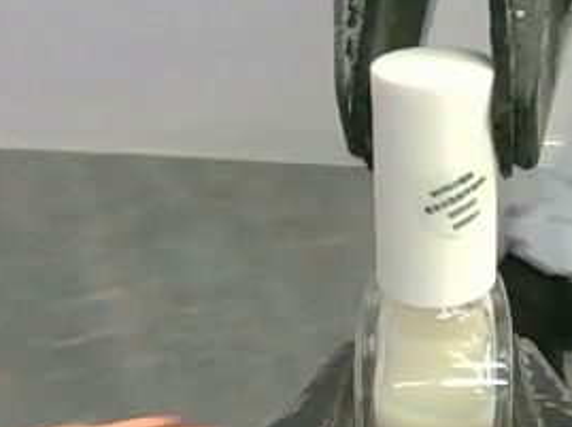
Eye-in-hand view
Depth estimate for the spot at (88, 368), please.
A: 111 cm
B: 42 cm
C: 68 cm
C
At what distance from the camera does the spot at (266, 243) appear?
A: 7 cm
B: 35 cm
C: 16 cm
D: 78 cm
D
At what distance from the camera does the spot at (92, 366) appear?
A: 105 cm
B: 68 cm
B
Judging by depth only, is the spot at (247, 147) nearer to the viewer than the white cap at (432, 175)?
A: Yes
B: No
B
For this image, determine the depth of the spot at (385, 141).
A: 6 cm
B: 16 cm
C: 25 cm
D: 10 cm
D
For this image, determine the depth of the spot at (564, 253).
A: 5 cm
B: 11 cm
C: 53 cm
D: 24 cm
C
